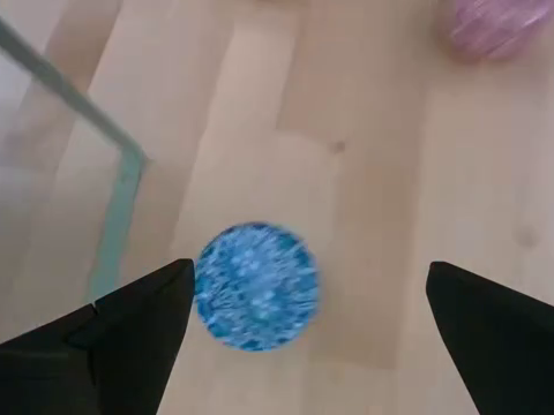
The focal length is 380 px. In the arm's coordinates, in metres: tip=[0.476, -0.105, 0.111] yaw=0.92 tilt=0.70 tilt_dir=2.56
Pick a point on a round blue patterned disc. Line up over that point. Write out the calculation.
Round blue patterned disc: pixel (253, 286)
Spot straight below the gripper: (306, 303)
Offset right in the image ≈ -0.025 m
Offset up in the image ≈ 0.008 m
Image right, in the arm's axes = (cos(yaw), sin(yaw)) = (cos(0.92), sin(0.92)) = (0.606, 0.796)
Image up, in the arm's axes = (-sin(yaw), cos(yaw)) = (-0.796, 0.606)
Move = offset right × image right + offset up × image up = -0.025 × (0.606, 0.796) + 0.008 × (-0.796, 0.606) = (-0.022, -0.015) m
Goal = tip + move = (0.476, -0.105) + (-0.022, -0.015) = (0.454, -0.120) m
Distance to move = √((-0.022)² + (-0.015)²) = 0.027 m
Lined up before the move (within 0.02 m)? 0.027 ≥ 0.02, so no
